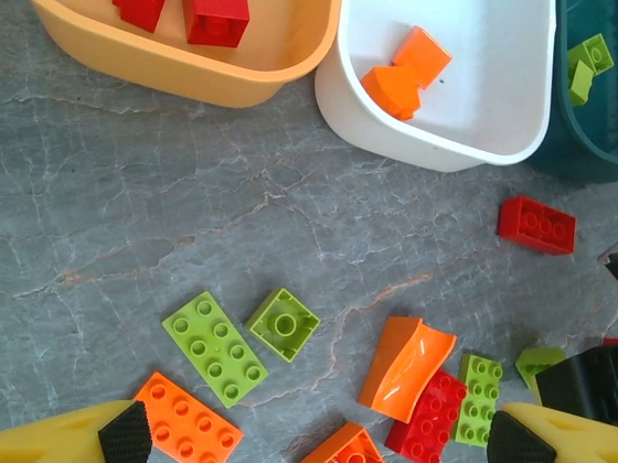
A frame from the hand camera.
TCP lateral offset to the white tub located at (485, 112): right by 13.2cm
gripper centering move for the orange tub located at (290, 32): left by 2.0cm and up by 8.5cm
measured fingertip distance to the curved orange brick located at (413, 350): 19.8cm
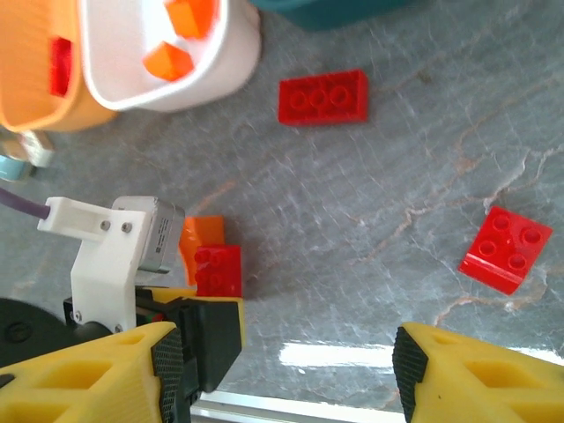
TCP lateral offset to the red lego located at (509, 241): right by 12.7cm
